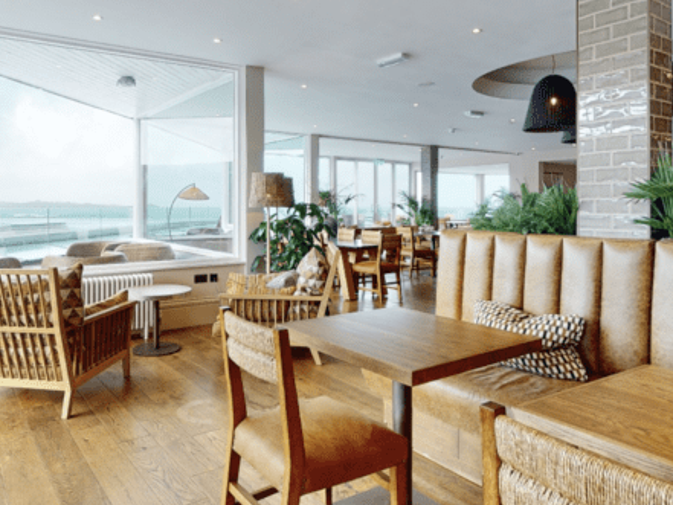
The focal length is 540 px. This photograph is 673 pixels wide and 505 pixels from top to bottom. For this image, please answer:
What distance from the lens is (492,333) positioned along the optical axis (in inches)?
84.5

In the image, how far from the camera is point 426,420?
8.63ft

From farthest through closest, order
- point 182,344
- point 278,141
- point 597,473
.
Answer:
point 278,141 > point 182,344 > point 597,473

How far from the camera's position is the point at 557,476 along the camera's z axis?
836 mm

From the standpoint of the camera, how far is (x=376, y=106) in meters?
7.95

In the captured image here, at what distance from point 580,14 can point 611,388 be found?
91.7 inches

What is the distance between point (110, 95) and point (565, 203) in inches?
178

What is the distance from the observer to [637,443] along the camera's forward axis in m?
1.22

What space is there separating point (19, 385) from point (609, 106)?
360 centimetres

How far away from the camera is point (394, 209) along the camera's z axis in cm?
1370

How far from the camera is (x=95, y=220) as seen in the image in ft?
18.2

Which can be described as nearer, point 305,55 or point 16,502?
point 16,502

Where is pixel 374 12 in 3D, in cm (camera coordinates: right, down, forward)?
(28, -192, 429)

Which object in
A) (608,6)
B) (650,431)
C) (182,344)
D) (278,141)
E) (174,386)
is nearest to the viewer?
(650,431)

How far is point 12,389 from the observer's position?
339 centimetres

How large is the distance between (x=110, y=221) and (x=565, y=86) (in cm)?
458

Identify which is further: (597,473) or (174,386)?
(174,386)

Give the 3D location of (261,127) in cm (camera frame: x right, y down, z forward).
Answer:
(-84, -136, 572)

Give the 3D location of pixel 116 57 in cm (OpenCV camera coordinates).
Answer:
(-216, -191, 495)

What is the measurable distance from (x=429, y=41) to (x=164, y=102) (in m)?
2.91

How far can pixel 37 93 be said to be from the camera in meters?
4.96

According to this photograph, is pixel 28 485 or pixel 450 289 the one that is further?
pixel 450 289

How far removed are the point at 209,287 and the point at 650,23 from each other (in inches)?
162
